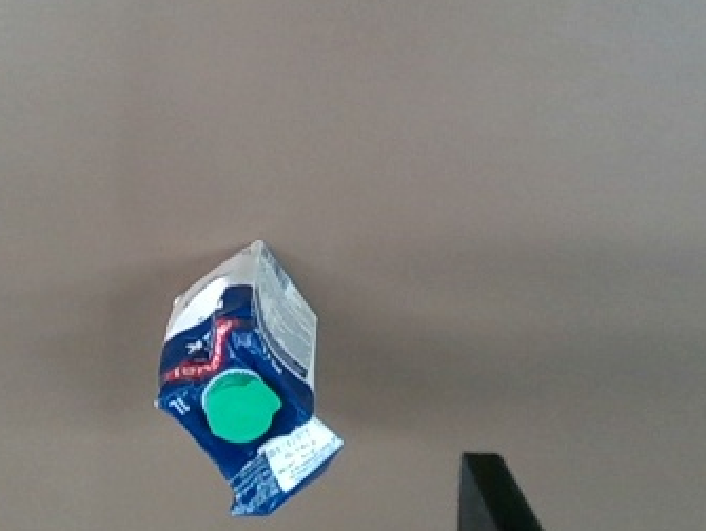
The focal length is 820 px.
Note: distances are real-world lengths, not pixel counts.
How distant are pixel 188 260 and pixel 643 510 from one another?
38.7 centimetres

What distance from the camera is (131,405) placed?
57.8 centimetres

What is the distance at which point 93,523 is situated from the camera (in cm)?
59.6

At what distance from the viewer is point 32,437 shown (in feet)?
1.884

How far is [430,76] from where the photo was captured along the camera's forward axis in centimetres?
54.6

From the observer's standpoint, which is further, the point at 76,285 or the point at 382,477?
the point at 382,477

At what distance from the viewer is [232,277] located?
0.473 m

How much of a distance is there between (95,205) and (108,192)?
0.49 inches

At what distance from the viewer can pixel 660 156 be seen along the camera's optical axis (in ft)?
1.907

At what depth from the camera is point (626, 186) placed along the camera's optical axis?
22.97 inches

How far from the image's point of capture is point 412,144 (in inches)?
21.90

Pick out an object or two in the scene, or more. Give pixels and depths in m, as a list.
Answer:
- milk (245,380): 0.377 m

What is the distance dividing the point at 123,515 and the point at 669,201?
448 millimetres

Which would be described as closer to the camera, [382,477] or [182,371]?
[182,371]

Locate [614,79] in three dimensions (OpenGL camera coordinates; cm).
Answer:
(17.8, 12.8, -56.3)

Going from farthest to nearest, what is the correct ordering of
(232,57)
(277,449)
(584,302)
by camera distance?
(584,302) > (232,57) > (277,449)

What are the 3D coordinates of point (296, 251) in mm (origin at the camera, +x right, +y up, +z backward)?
(-40, 10, -565)

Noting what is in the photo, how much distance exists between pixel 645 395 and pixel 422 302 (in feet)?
0.595
